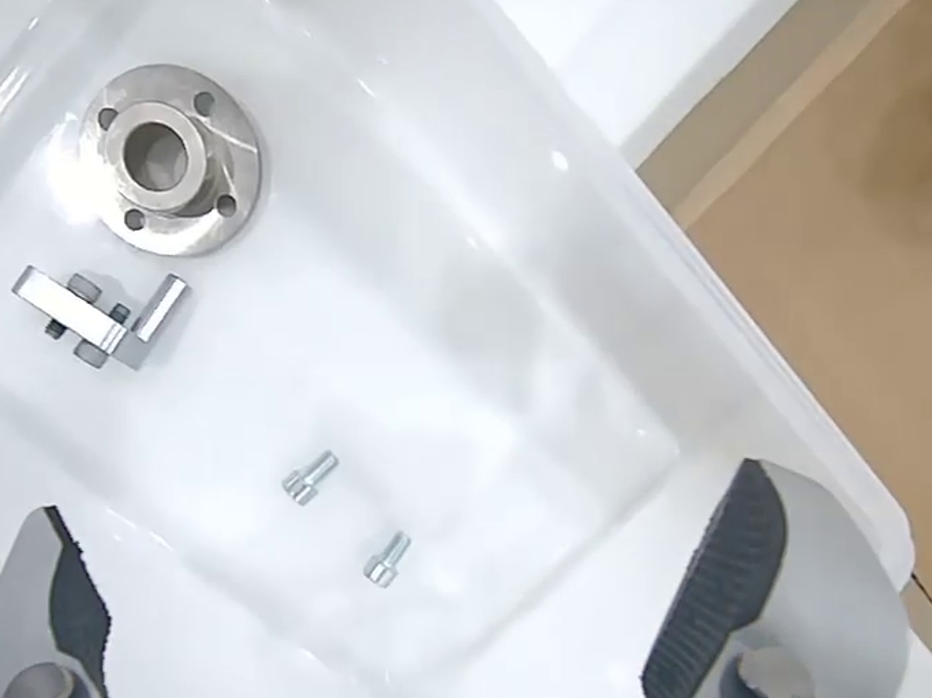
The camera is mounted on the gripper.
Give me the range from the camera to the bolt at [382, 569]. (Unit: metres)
Its depth is about 0.269 metres.
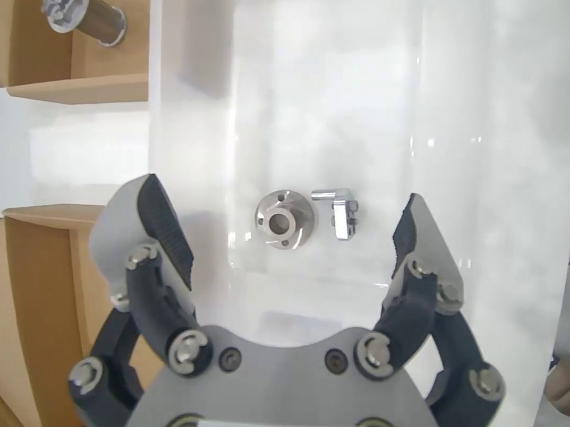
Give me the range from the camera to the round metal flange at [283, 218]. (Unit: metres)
Its depth is about 0.219 metres.
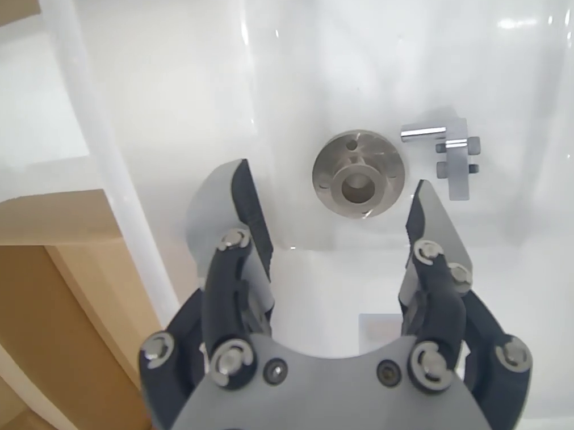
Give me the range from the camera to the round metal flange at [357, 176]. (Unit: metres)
Its depth is about 0.152 metres.
